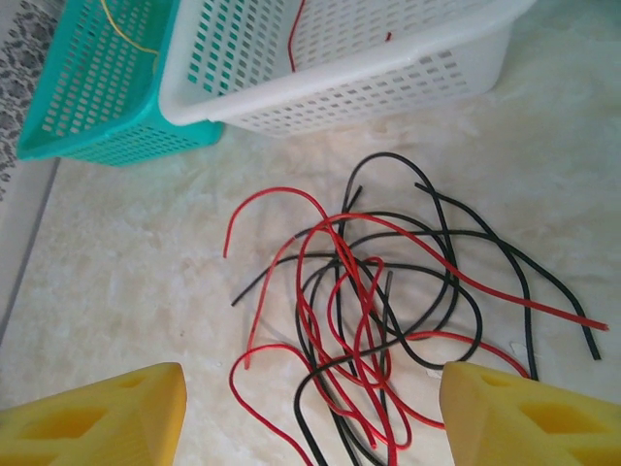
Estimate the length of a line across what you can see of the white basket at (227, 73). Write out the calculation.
Real span ≈ 24.2 cm
Opposite edges: (165, 68), (500, 68)
Span in the image = 500 − 165 = 335 px
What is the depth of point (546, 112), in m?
0.24
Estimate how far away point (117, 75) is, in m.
0.52
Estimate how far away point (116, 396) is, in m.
0.07
